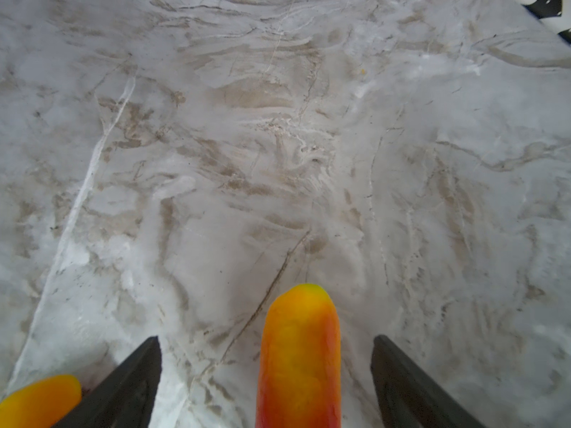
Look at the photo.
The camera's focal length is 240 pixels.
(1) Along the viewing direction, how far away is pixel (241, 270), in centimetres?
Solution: 15.1
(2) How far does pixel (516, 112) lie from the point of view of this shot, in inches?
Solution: 8.1
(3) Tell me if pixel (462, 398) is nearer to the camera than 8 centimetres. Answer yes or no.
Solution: no
